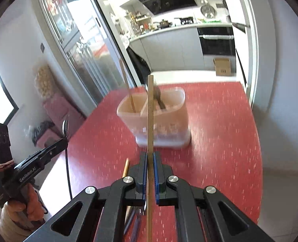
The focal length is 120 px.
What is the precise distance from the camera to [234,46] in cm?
114.8

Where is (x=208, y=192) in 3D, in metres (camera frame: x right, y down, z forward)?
(0.037, 0.044, 0.061)

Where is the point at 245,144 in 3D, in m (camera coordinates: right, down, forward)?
(0.247, 0.058, 0.238)

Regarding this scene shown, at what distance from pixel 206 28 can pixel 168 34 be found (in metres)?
0.604

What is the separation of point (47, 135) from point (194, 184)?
165.5 cm

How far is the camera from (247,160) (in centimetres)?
21.1

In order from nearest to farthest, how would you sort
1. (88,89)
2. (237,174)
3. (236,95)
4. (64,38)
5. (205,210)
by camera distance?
1. (205,210)
2. (237,174)
3. (236,95)
4. (64,38)
5. (88,89)

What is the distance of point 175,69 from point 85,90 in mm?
1539

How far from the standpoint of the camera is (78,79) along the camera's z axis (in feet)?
3.344

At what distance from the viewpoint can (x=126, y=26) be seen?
1840 millimetres

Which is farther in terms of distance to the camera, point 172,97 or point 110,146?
point 110,146

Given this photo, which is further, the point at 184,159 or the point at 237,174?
the point at 184,159

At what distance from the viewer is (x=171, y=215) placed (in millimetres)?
193

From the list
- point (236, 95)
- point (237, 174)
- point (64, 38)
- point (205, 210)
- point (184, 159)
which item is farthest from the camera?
point (64, 38)

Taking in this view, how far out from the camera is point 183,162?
27.9 cm

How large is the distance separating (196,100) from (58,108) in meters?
1.520

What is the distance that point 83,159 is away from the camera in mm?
403

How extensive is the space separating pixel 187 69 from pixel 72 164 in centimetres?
204.0

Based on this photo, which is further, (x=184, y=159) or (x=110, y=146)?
(x=110, y=146)

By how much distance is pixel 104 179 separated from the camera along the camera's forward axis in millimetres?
311

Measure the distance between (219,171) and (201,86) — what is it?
37.2cm

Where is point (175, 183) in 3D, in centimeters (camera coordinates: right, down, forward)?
(1.8, 4.1, 7.2)

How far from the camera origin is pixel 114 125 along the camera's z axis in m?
0.482
